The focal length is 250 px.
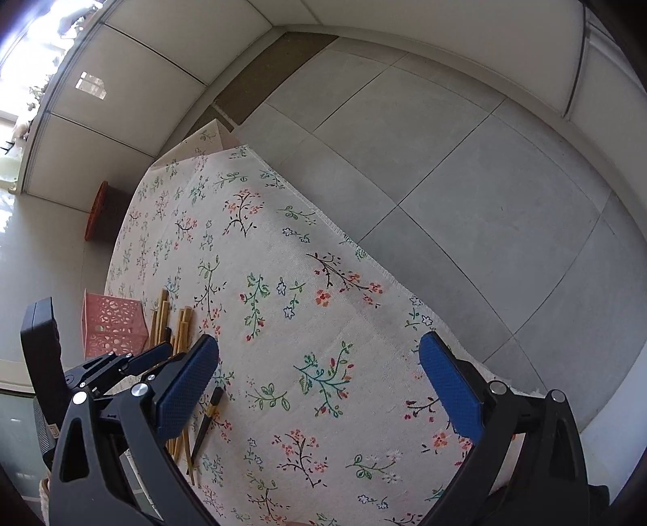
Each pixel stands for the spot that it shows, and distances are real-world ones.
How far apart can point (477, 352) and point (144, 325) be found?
1.664 feet

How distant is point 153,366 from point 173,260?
0.135m

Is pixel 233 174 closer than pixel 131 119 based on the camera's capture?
Yes

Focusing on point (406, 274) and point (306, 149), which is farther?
point (306, 149)

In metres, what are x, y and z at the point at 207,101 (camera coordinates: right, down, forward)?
(-0.501, -0.739, 0.850)

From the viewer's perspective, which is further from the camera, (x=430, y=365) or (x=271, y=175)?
(x=271, y=175)

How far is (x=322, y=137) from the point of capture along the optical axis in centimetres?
52.4

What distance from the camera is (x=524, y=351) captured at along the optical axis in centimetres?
27.4

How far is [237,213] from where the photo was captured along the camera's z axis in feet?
0.721

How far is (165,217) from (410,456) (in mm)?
392

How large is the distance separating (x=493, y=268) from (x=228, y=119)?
0.922 m

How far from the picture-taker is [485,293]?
32.4 cm

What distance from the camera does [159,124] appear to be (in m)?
0.776

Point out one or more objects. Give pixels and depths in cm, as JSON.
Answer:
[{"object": "holder", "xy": [113, 326], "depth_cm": 24.6}, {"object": "tablecloth", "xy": [283, 283], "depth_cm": 18.1}, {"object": "chopsticks", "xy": [182, 324], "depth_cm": 22.9}]

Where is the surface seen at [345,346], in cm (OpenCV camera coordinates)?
(1.6, 5.0, 15.0)

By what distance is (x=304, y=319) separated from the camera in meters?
0.168

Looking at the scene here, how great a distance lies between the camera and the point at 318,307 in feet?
0.536

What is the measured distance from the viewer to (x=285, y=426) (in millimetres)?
161
